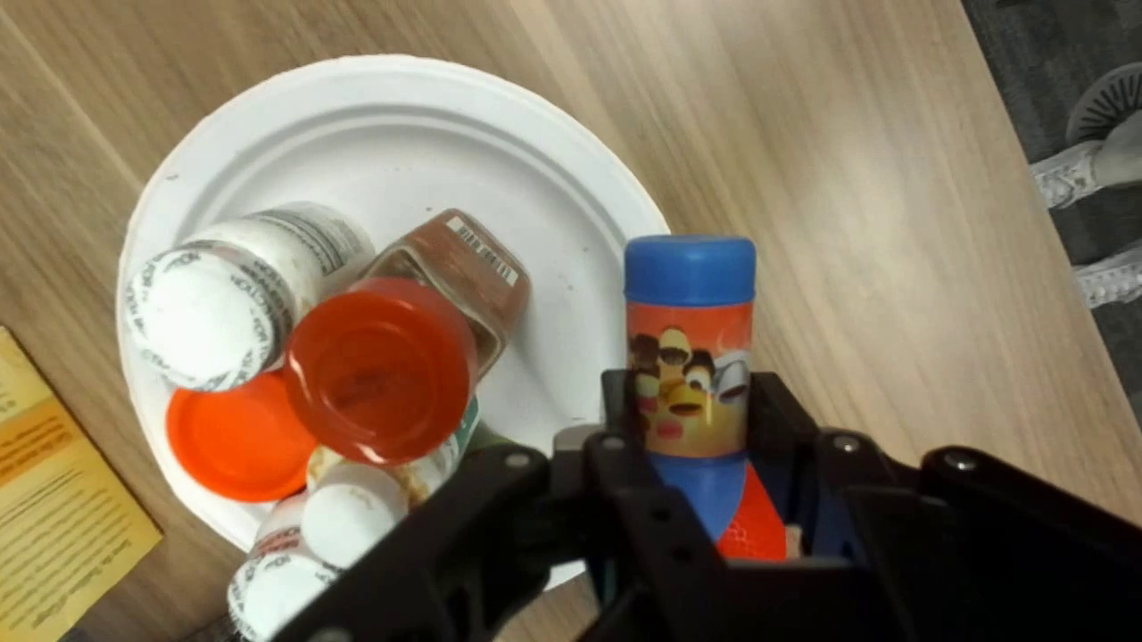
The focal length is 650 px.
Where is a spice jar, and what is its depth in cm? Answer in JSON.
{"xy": [450, 255], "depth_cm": 19.1}
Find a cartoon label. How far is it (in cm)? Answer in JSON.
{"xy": [688, 341], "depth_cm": 16.2}
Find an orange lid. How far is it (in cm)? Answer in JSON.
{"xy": [382, 344], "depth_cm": 14.9}
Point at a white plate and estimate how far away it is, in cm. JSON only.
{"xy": [390, 136], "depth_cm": 23.1}
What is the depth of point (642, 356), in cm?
16.8
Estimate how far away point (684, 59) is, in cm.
22.9
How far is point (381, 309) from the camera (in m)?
0.15
